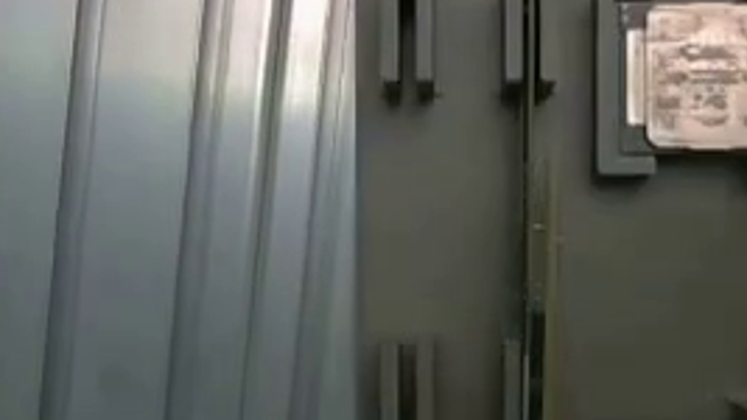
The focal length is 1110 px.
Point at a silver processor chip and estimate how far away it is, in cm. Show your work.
Pixel: (709, 63)
Edges: (709, 4), (709, 149)
Size in pixels = 149 - 4 = 145 px
Actual size: about 4.3 cm
Depth = focal length * actual size / size in pixels = 1110 * 4.3 / 145 = 32.9 cm
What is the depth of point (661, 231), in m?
0.342
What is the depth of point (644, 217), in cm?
34.2
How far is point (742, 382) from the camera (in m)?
0.344
